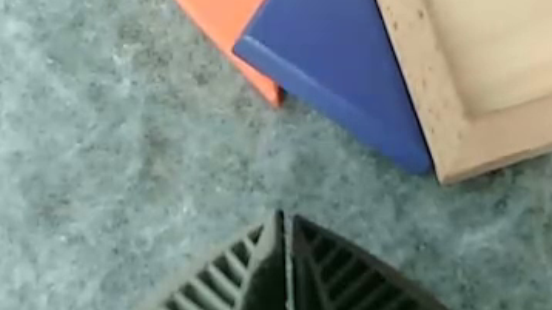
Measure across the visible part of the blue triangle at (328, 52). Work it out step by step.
Real span ~ 2.4 cm
Edge pixels: (267, 75), (386, 32)
Span in the image = sqrt((386 - 267)**2 + (75 - 32)**2) = 127 px
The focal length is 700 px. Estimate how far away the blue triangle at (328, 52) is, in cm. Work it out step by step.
Distance = focal length * real span / span in the image = 700 * 2.4 / 127 = 13.2 cm
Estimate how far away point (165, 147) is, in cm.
14.2
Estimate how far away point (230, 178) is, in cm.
14.0
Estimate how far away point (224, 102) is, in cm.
14.3
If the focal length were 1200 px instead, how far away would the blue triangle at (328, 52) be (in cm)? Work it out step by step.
Distance = focal length * real span / span in the image = 1200 * 2.4 / 127 = 22.7 cm
